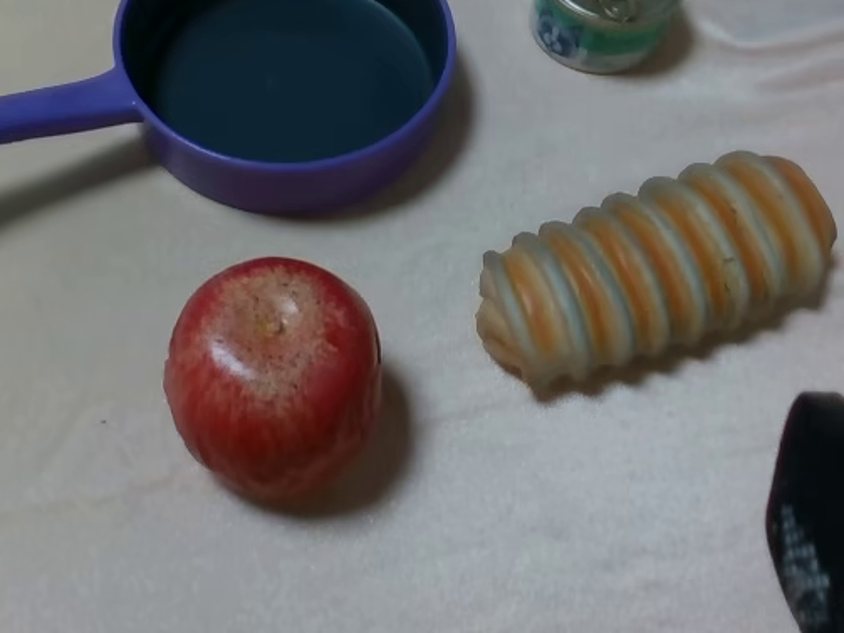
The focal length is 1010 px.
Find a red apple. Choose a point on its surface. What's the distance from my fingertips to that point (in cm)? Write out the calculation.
Where the fingertips would meet: pixel (344, 484), depth: about 12.4 cm
Red apple: pixel (276, 371), depth: about 31.5 cm
Ahead = object depth - fingertip depth = 31.5 - 12.4 = 19.1 cm
Right of the fingertips: about -1.6 cm
Down from the fingertips: about 1.2 cm
Straight-line distance = sqrt(ahead^2 + right^2 + down^2) = sqrt(19.1^2 + (-1.6)^2 + 1.2^2) = 19.2 cm
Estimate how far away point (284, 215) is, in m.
0.42
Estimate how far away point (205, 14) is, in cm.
47.8
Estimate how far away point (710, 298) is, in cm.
37.4
